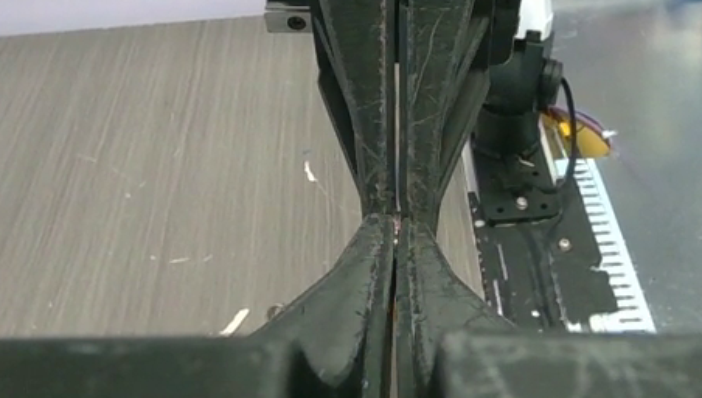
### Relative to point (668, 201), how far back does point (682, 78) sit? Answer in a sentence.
The gap is 10.5cm.

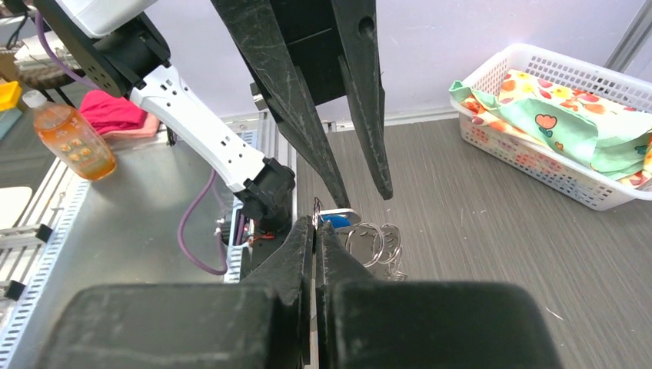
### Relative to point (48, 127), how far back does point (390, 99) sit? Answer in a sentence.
The gap is 18.1cm.

